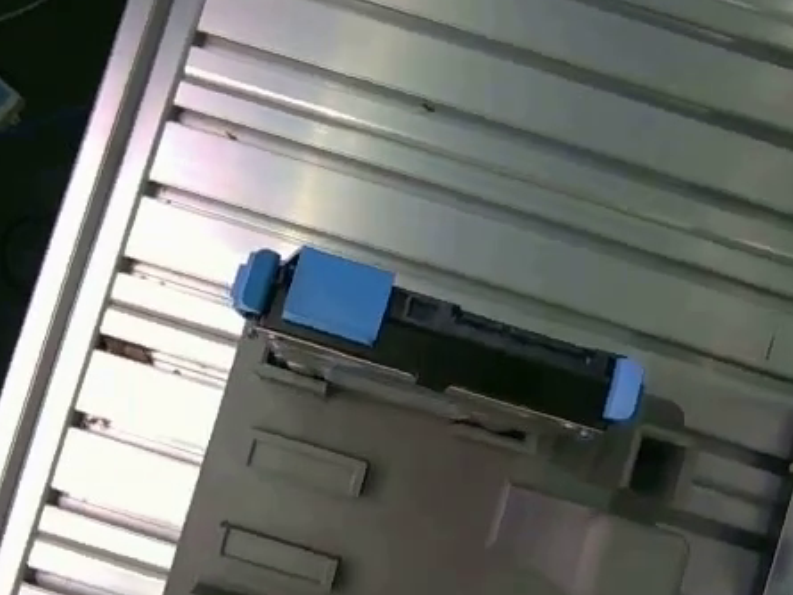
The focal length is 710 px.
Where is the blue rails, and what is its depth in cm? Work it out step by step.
Position in the image: (337, 296)
Edges: (422, 385), (450, 304)
Size in pixels = sqrt((450 - 422)**2 + (385 - 304)**2) = 86 px
Actual size ~ 2.3 cm
Depth = focal length * actual size / size in pixels = 710 * 2.3 / 86 = 19.0 cm
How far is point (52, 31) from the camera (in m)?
1.184
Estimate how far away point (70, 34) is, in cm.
118.5
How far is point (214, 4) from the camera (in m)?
0.353
